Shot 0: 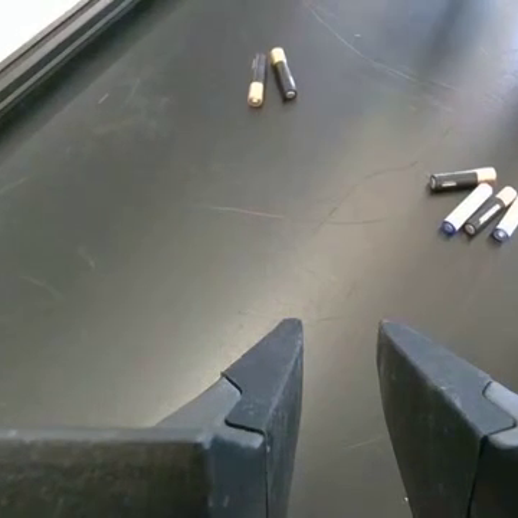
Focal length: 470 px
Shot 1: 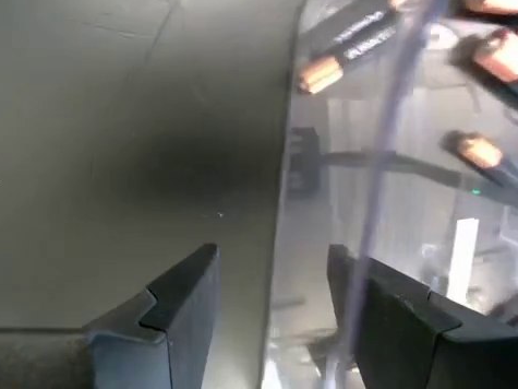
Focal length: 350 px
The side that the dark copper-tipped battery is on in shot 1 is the right.
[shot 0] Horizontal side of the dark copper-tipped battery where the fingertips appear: left
